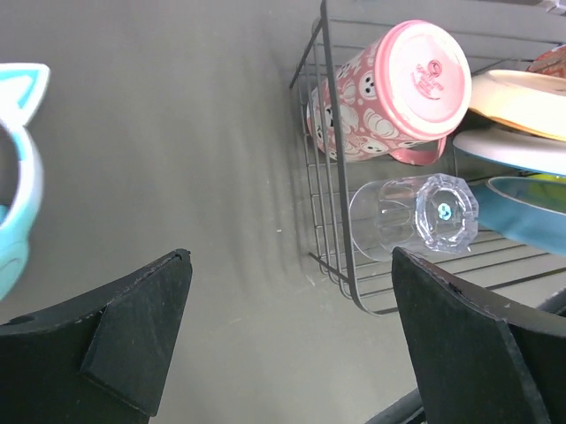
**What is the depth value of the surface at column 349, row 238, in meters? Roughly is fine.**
About 0.25 m.

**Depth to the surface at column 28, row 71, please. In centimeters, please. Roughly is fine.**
About 26 cm.

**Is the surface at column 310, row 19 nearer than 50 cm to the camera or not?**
Yes.

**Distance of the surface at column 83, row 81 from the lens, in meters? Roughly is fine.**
About 0.29 m.

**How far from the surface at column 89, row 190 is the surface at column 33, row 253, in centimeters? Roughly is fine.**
About 7 cm.

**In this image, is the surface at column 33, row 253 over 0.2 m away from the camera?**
Yes.

